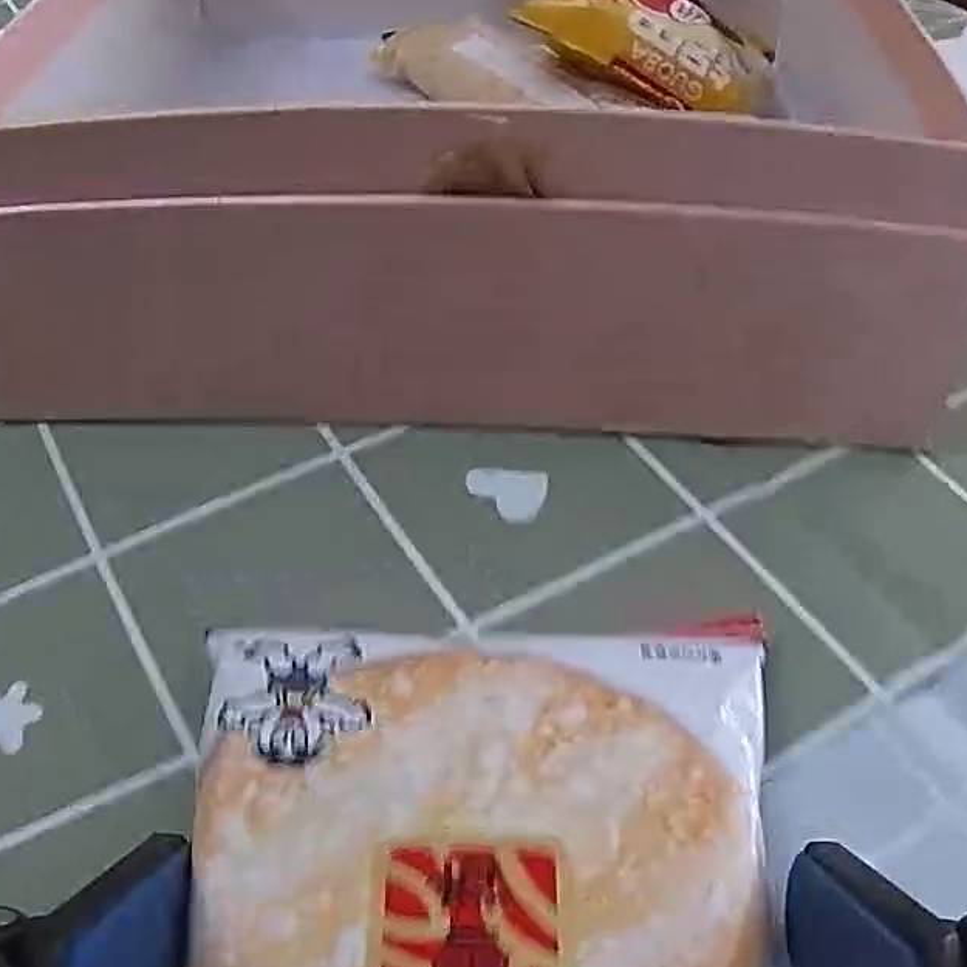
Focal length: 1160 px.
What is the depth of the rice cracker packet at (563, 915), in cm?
13.3
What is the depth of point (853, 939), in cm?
11.0
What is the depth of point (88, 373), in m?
0.213
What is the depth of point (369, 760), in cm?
13.4
